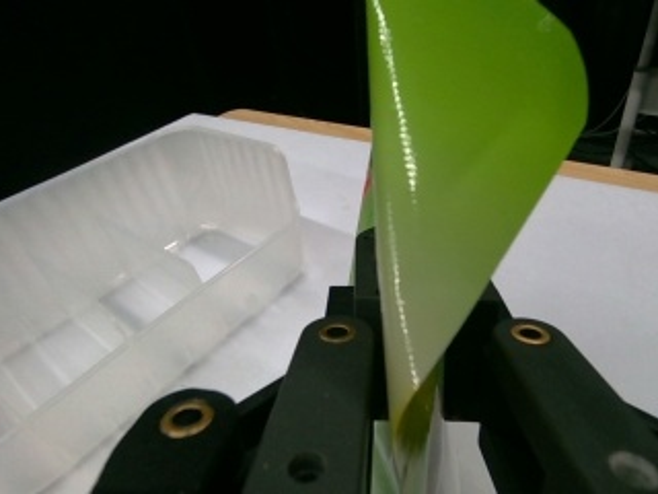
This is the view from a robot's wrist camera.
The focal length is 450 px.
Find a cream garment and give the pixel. There isn't a cream garment in this view.
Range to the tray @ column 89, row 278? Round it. 34 cm.
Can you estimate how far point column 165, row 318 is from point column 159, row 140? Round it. 17 cm.
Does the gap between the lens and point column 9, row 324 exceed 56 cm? No.
